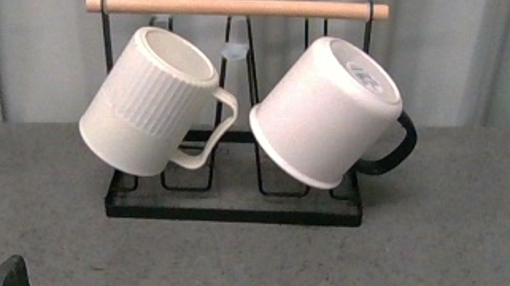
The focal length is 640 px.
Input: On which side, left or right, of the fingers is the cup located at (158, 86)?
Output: left
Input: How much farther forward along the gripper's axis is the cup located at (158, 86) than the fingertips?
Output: 35.1 centimeters
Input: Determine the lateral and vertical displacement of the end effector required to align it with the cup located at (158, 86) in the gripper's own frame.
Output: left by 6.0 centimeters / down by 14.0 centimeters
